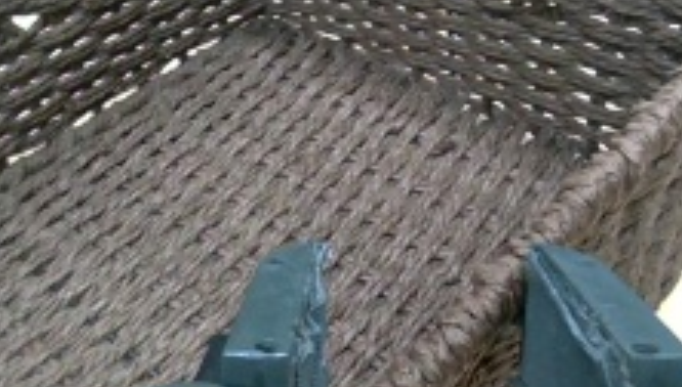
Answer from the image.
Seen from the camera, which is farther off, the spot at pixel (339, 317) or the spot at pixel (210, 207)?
It would be the spot at pixel (210, 207).
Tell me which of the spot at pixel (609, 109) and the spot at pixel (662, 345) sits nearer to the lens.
Should be the spot at pixel (662, 345).
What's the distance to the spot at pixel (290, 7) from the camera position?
It's about 363 mm away.
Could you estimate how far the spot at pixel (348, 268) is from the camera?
Roughly 240 mm from the viewpoint.
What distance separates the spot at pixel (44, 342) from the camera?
About 230 mm from the camera.
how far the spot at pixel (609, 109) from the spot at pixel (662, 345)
My estimate is 207 mm.
